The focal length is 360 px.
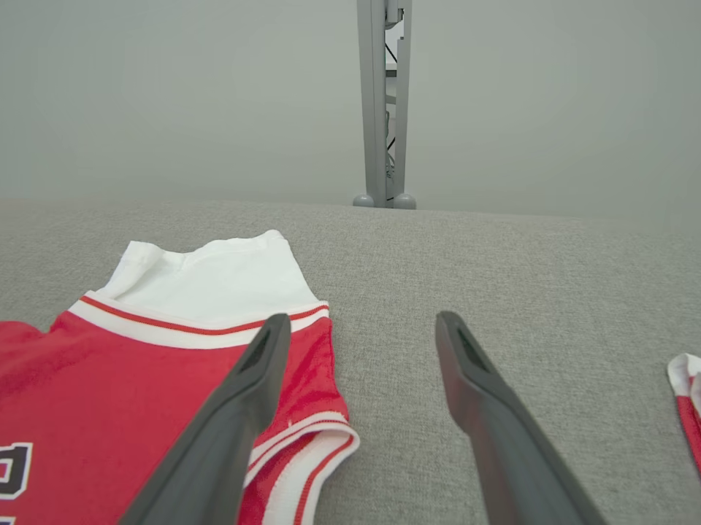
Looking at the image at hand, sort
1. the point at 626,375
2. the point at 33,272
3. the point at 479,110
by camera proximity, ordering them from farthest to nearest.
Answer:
the point at 479,110 → the point at 33,272 → the point at 626,375

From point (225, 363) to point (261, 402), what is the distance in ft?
0.397

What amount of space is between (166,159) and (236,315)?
579 mm

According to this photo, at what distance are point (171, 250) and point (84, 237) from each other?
0.352 feet

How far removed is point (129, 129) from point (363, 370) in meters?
0.688

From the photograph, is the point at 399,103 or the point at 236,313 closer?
the point at 236,313

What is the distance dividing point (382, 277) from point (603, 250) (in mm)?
179

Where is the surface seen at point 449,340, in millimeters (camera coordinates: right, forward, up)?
(26, 93, -21)

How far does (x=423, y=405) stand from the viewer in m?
0.172

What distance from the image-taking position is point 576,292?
23.3 centimetres

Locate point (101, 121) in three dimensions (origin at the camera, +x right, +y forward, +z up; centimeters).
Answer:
(-44.7, 66.8, 25.3)

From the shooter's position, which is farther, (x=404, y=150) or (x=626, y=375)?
(x=404, y=150)

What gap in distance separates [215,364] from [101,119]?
0.676 m

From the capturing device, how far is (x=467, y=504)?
13.6 centimetres

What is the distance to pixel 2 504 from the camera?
0.143m

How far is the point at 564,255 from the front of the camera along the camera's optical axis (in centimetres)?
27.2

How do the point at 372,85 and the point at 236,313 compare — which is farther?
the point at 372,85

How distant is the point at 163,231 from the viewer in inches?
13.27

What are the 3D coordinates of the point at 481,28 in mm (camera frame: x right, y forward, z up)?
(171, 487, 305)

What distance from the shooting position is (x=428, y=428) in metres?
0.163

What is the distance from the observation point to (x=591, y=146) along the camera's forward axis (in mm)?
529

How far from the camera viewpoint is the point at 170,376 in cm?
19.0

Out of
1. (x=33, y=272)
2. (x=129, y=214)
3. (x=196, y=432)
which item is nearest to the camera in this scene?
(x=196, y=432)
